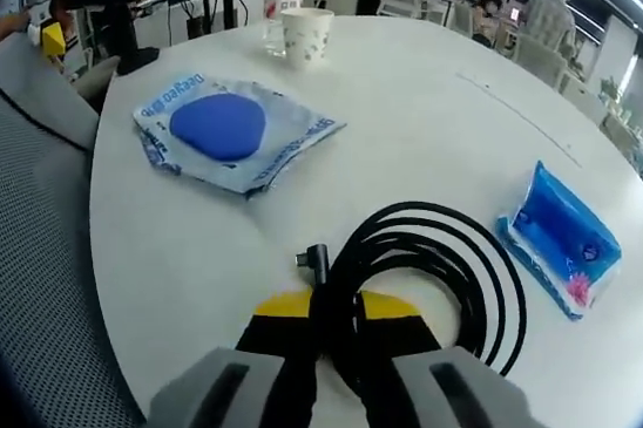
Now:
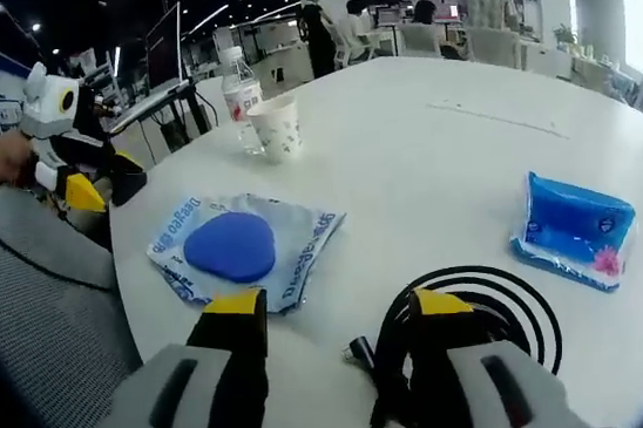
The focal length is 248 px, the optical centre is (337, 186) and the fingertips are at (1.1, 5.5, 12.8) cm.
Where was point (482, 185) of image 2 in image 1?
[487, 160]
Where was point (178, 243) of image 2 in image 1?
[168, 111]
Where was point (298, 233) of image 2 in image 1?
[292, 129]
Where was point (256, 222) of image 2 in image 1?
[253, 108]
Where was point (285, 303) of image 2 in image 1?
[254, 184]
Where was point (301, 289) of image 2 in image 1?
[275, 174]
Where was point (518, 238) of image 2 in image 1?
[507, 218]
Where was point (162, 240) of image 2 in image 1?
[153, 106]
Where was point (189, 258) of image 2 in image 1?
[173, 127]
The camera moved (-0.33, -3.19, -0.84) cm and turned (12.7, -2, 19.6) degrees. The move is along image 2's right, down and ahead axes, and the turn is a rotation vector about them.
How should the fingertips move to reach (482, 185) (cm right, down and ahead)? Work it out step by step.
In image 1: (487, 160)
Lens distortion: too large to triangulate
Estimated depth ~ 23.7 cm
Right of the camera ~ 15.8 cm
Down from the camera ~ -0.1 cm
From the fingertips = (right, down, depth) - fingertips = (15.8, -0.1, 23.7) - (1.1, 5.5, 12.8) = (14.7, -5.6, 10.9) cm
Would the fingertips close on that exact spot? no
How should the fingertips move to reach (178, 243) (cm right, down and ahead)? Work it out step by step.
In image 1: (168, 111)
Lens distortion: too large to triangulate
Estimated depth ~ 23.1 cm
Right of the camera ~ -17.7 cm
Down from the camera ~ 6.3 cm
From the fingertips = (right, down, depth) - fingertips = (-17.7, 6.3, 23.1) - (1.1, 5.5, 12.8) = (-18.8, 0.8, 10.3) cm
Would the fingertips close on that exact spot? no
